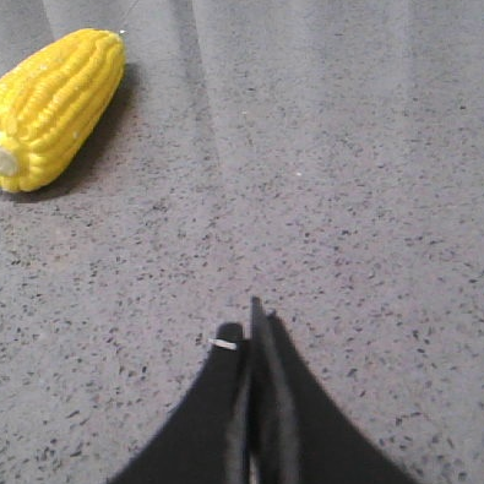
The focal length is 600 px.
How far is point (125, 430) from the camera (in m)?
0.17
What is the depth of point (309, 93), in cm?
36.2
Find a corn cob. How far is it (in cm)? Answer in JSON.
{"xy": [43, 108], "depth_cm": 28.6}
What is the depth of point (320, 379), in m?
0.18
